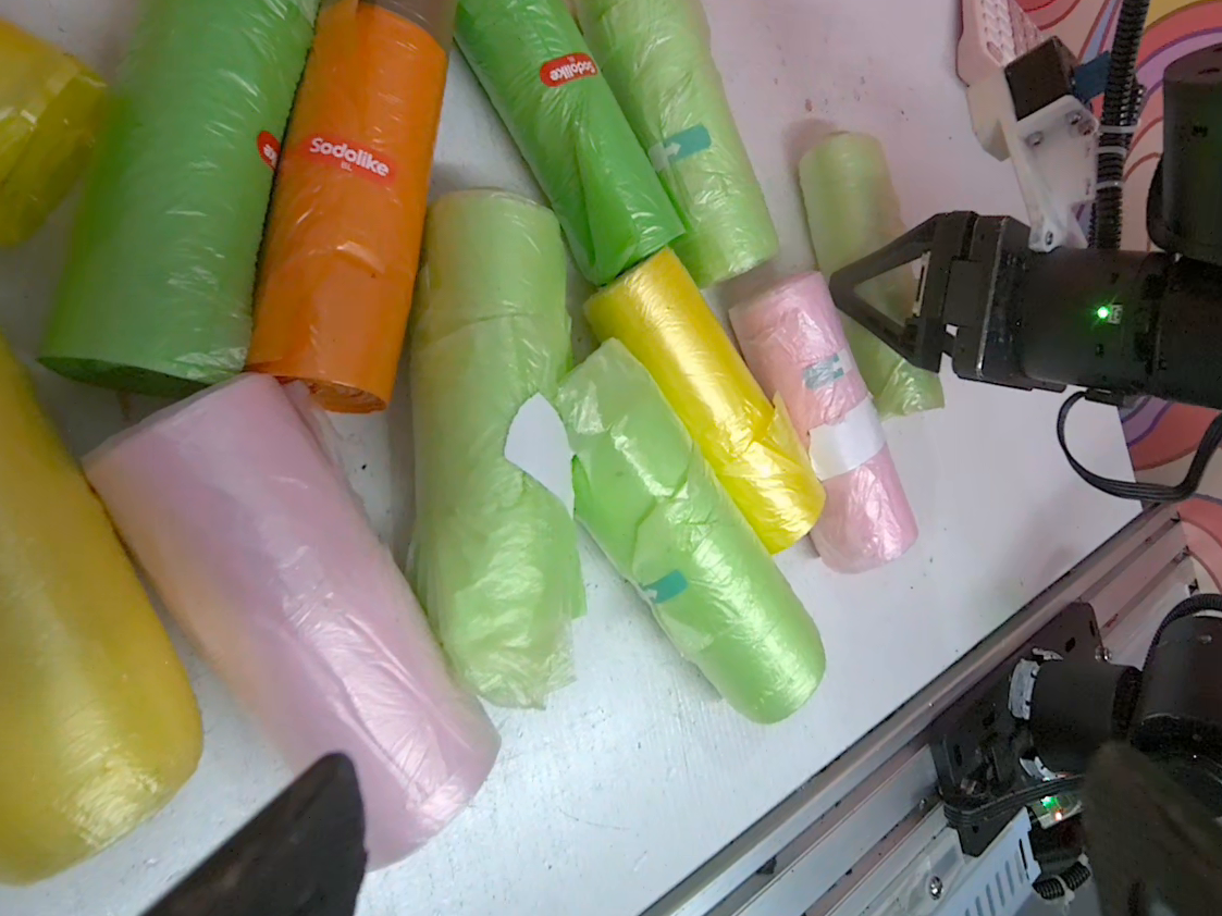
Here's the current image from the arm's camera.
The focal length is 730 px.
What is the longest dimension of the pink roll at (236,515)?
around 126 mm
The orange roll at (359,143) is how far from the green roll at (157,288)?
around 69 mm
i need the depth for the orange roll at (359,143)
around 226 mm
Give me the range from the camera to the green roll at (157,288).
around 190 mm
